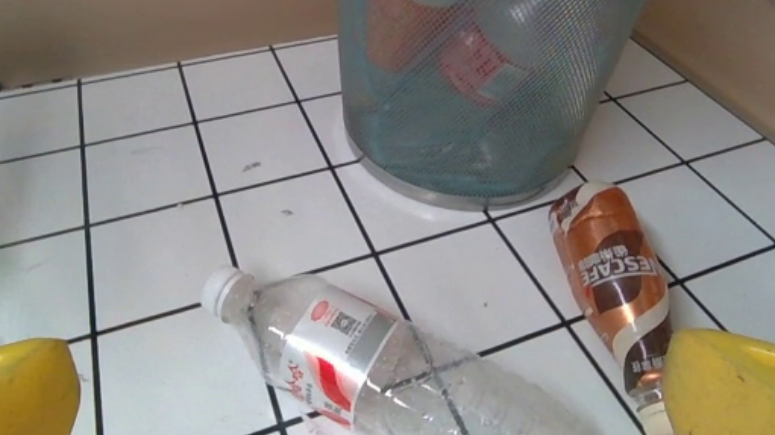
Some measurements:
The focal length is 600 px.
finger-to-red-and-white label near column 332, row 347 gap:
24.0 cm.
